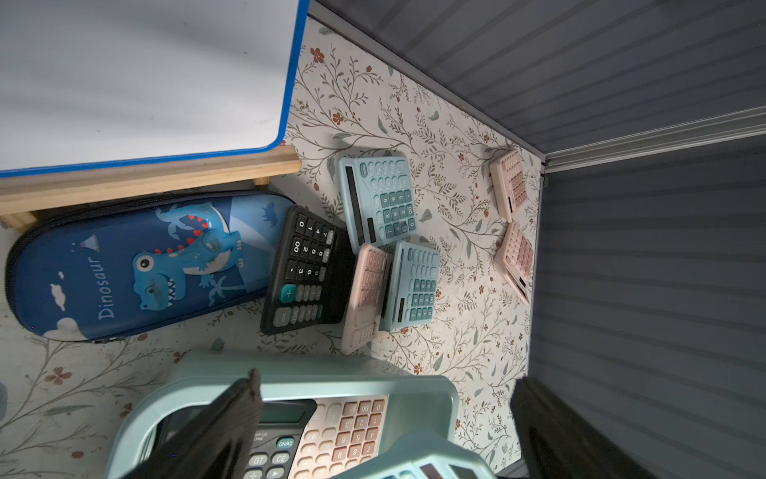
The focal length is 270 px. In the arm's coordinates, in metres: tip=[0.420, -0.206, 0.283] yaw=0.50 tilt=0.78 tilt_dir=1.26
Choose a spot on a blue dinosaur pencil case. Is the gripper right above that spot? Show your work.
Blue dinosaur pencil case: at (118, 270)
Where the gripper would land: (265, 305)
Error right in the picture ≈ -0.105 m
Error up in the picture ≈ 0.031 m
Picture right, in the arm's axes = (cos(yaw), sin(yaw)) = (cos(0.50), sin(0.50)) = (0.878, 0.479)
Picture up, in the arm's axes = (-sin(yaw), cos(yaw)) = (-0.479, 0.878)
Move = error right × picture right + error up × picture up = -0.105 × (0.878, 0.479) + 0.031 × (-0.479, 0.878) = (-0.107, -0.023) m
Target = tip + move = (0.420, -0.206) + (-0.107, -0.023) = (0.313, -0.229) m
Distance to move = √((-0.107)² + (-0.023)²) = 0.109 m
Lined up (within 0.02 m)? 0.109 ≥ 0.02, so no
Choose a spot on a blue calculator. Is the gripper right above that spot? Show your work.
Blue calculator: at (376, 180)
Where the gripper would land: (265, 305)
Error right in the picture ≈ 0.156 m
Error up in the picture ≈ 0.138 m
Picture right, in the arm's axes = (cos(yaw), sin(yaw)) = (cos(0.50), sin(0.50)) = (0.878, 0.479)
Picture up, in the arm's axes = (-sin(yaw), cos(yaw)) = (-0.479, 0.878)
Move = error right × picture right + error up × picture up = 0.156 × (0.878, 0.479) + 0.138 × (-0.479, 0.878) = (0.071, 0.196) m
Target = tip + move = (0.420, -0.206) + (0.071, 0.196) = (0.491, -0.010) m
Distance to move = √(0.071² + 0.196²) = 0.208 m
Lined up (within 0.02 m)? 0.208 ≥ 0.02, so no
